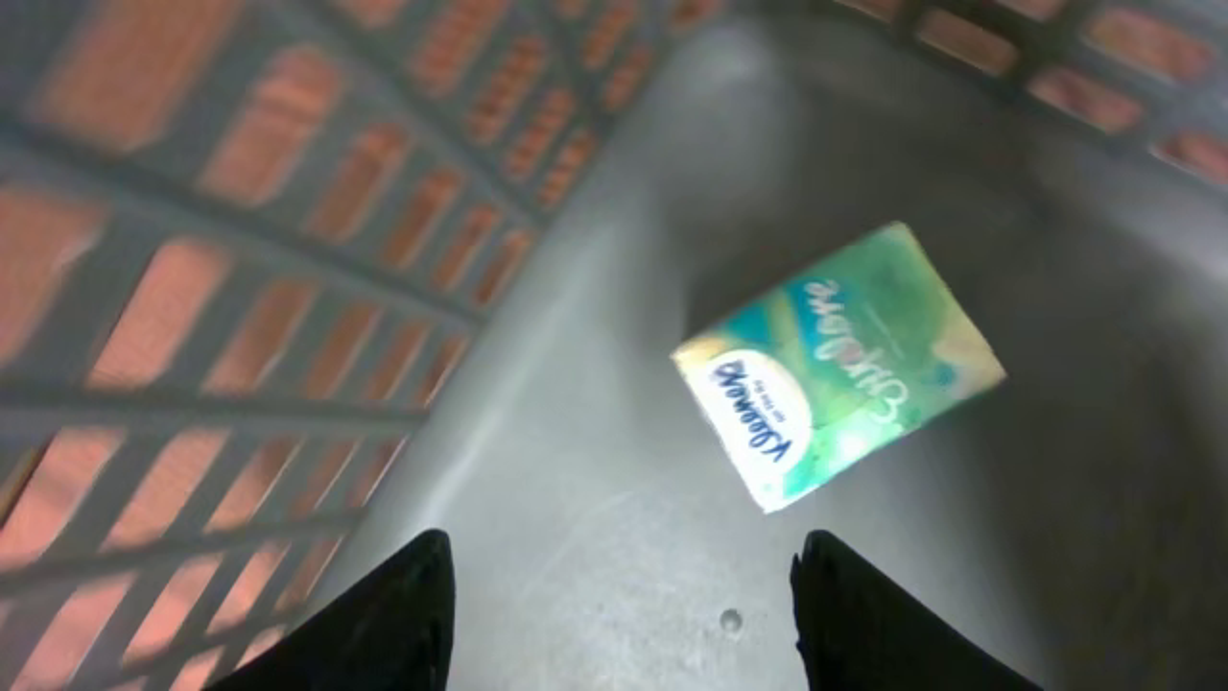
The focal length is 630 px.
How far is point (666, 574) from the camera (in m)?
0.196
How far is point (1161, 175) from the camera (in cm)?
17.4
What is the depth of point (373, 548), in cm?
20.5
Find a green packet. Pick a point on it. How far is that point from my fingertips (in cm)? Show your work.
Where the fingertips would meet: pixel (611, 567), depth ≈ 9.5 cm
Green packet: pixel (850, 354), depth ≈ 16.4 cm
Forward = object depth − fingertip depth = 16.4 − 9.5 = 6.9 cm
Right of the fingertips ≈ 6.2 cm
Down from the fingertips ≈ -3.2 cm
Total distance = √(forward² + right² + down²) = √(6.9² + 6.2² + (-3.2)²) = 9.8 cm
